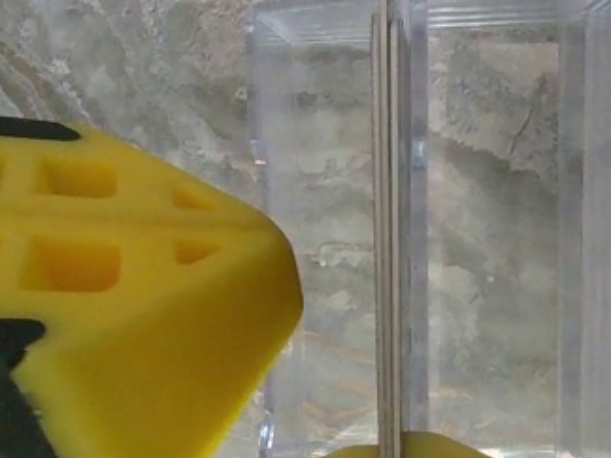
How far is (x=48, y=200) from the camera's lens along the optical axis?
0.096m

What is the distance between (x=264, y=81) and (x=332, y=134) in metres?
0.022

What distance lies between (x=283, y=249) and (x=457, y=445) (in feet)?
0.110

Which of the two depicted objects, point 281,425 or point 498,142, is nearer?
point 498,142

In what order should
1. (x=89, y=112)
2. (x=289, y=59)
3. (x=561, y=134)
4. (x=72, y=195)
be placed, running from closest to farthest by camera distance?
(x=72, y=195), (x=561, y=134), (x=289, y=59), (x=89, y=112)

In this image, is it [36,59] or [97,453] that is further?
[36,59]

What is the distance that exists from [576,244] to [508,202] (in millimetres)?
17

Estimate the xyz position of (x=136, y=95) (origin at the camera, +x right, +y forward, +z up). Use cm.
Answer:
(-4.4, 19.6, 3.5)

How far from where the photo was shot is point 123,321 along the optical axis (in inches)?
3.20

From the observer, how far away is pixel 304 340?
0.183 m

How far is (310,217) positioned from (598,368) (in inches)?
2.89

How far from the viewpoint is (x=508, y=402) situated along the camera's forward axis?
16.1 cm

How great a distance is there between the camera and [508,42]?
5.93 inches

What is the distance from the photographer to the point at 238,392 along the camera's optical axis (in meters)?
0.097

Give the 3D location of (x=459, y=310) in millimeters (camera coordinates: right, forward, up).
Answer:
(35, 163, -18)

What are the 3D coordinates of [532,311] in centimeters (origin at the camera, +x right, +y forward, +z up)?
(4.9, 15.6, -1.8)

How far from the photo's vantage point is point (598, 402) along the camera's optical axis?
152mm

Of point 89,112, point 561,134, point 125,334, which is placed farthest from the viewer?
point 89,112

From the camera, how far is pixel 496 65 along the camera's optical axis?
0.152 metres

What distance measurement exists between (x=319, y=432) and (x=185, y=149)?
0.258 feet

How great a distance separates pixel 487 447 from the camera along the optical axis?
0.165 meters

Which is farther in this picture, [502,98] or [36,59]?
[36,59]

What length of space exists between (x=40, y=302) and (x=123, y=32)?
0.425ft
